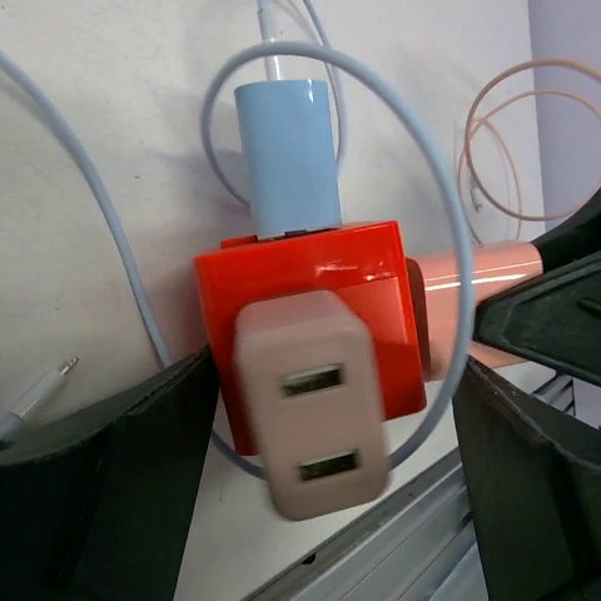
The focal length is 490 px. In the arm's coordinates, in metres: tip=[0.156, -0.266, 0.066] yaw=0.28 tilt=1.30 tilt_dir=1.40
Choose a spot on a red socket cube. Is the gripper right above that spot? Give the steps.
Red socket cube: at (390, 332)
Going straight down, the gripper lands at: (336, 361)
Error right in the image ≈ -0.012 m (measured parallel to the ground, though from here the point appears right of the landing spot)
Error up in the image ≈ 0.006 m
Image right, in the arm's axes = (cos(yaw), sin(yaw)) = (cos(0.28), sin(0.28)) = (0.961, 0.276)
Image up, in the arm's axes = (-sin(yaw), cos(yaw)) = (-0.276, 0.961)
Move = error right × image right + error up × image up = -0.012 × (0.961, 0.276) + 0.006 × (-0.276, 0.961) = (-0.013, 0.002) m
Target = tip + move = (0.156, -0.266) + (-0.013, 0.002) = (0.143, -0.264) m
Distance to move = √((-0.013)² + 0.002²) = 0.013 m
Lined up (within 0.02 m)? 0.013 < 0.02, so yes
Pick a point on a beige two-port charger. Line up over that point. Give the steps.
Beige two-port charger: at (314, 420)
Going straight down, the gripper lands at: (336, 361)
Error right in the image ≈ -0.043 m
Error up in the image ≈ -0.015 m
Image right, in the arm's axes = (cos(yaw), sin(yaw)) = (cos(0.28), sin(0.28)) = (0.961, 0.276)
Image up, in the arm's axes = (-sin(yaw), cos(yaw)) = (-0.276, 0.961)
Move = error right × image right + error up × image up = -0.043 × (0.961, 0.276) + (-0.015) × (-0.276, 0.961) = (-0.037, -0.026) m
Target = tip + move = (0.156, -0.266) + (-0.037, -0.026) = (0.119, -0.292) m
Distance to move = √((-0.037)² + (-0.026)²) = 0.045 m
Lined up before the move (within 0.02 m)? 0.045 ≥ 0.02, so no
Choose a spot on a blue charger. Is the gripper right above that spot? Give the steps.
Blue charger: at (286, 150)
Going straight down, the gripper lands at: (336, 361)
Error right in the image ≈ -0.030 m
Error up in the image ≈ 0.054 m
Image right, in the arm's axes = (cos(yaw), sin(yaw)) = (cos(0.28), sin(0.28)) = (0.961, 0.276)
Image up, in the arm's axes = (-sin(yaw), cos(yaw)) = (-0.276, 0.961)
Move = error right × image right + error up × image up = -0.030 × (0.961, 0.276) + 0.054 × (-0.276, 0.961) = (-0.044, 0.044) m
Target = tip + move = (0.156, -0.266) + (-0.044, 0.044) = (0.112, -0.222) m
Distance to move = √((-0.044)² + 0.044²) = 0.062 m
Lined up (within 0.02 m)? 0.062 ≥ 0.02, so no
